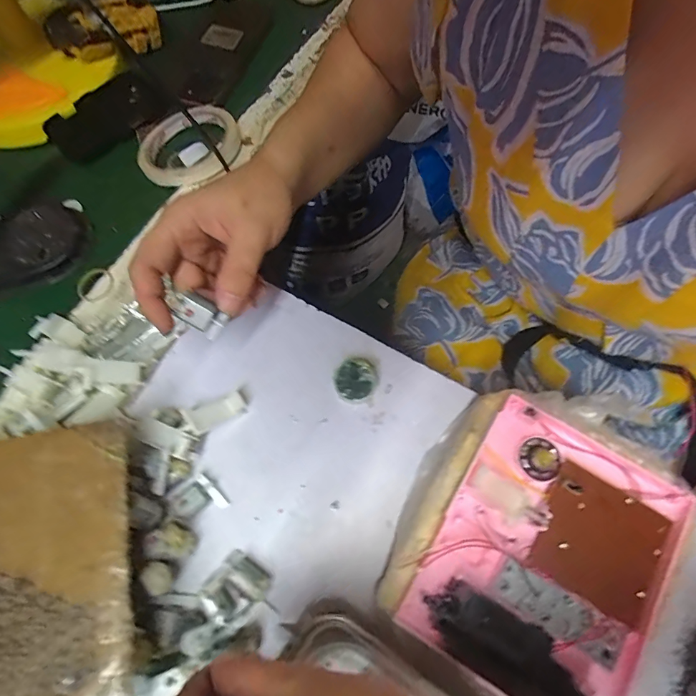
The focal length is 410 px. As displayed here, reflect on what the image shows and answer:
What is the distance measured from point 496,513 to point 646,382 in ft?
0.712

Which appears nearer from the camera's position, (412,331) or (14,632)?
(14,632)

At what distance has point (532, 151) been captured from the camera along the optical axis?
223mm

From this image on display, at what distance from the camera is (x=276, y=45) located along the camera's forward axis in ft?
1.595

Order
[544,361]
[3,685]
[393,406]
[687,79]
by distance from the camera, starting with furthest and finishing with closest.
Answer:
[544,361] > [393,406] > [3,685] > [687,79]

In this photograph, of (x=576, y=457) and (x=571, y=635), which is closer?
(x=571, y=635)

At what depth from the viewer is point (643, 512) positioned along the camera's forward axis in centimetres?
26.7

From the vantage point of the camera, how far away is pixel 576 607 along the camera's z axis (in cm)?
24.7

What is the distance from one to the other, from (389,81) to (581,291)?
251 mm

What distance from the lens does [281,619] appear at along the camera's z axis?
280 mm

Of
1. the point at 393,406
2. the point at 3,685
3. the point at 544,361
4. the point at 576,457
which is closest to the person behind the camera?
the point at 3,685

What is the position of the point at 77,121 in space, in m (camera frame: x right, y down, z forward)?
(-0.272, -0.228, 0.411)

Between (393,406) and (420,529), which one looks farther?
(393,406)

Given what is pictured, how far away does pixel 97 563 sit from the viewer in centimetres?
23.3

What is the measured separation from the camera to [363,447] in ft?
1.041

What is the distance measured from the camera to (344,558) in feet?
0.956

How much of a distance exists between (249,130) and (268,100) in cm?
4.7

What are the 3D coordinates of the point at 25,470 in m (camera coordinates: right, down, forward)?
(-0.198, 0.075, 0.251)

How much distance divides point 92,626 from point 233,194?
26.0 cm

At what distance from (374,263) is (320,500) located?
68.2 cm

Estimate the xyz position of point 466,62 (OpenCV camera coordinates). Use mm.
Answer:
(66, -158, 226)

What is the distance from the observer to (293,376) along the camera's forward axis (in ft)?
1.102

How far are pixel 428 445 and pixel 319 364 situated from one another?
0.355ft
